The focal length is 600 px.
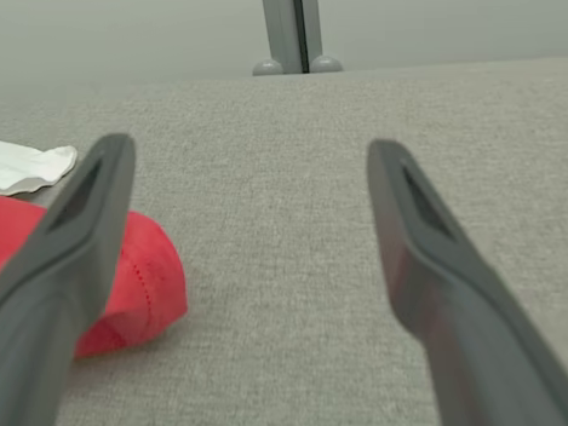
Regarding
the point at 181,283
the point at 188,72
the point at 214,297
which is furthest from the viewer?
the point at 188,72

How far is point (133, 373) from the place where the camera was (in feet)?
0.722

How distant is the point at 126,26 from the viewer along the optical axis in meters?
0.702

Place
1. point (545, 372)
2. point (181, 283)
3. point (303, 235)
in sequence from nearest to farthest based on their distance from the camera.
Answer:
point (545, 372) < point (181, 283) < point (303, 235)

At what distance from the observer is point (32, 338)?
7.0 cm

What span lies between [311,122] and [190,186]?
86 mm

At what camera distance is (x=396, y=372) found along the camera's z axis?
20.8 centimetres

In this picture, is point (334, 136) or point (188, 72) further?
point (188, 72)

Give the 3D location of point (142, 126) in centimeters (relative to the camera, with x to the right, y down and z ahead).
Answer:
(-9.0, -5.5, 37.0)

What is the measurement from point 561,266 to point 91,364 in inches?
7.11

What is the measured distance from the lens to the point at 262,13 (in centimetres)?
67.2

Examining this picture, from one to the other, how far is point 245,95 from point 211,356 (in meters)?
0.216

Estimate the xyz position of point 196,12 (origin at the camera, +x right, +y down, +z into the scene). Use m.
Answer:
(-0.104, -0.239, 0.680)

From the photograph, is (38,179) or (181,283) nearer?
(181,283)

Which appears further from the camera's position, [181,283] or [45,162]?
[45,162]

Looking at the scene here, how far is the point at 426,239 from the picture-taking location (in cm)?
8.6

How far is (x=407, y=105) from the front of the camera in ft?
1.154

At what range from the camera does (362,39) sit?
678 millimetres

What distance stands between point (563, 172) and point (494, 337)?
9.22 inches

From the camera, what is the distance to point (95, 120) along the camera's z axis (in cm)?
38.6

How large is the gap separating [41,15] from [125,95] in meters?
0.382

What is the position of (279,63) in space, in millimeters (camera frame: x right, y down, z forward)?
(-6, -184, 715)
